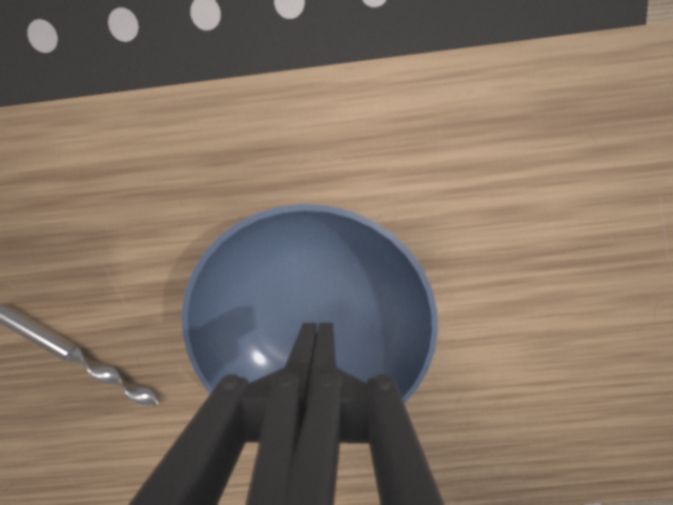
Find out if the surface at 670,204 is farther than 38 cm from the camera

no

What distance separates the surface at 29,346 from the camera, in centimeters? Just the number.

19.9

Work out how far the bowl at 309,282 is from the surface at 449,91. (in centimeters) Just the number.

12.7

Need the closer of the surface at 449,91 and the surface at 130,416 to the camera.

surface at 449,91

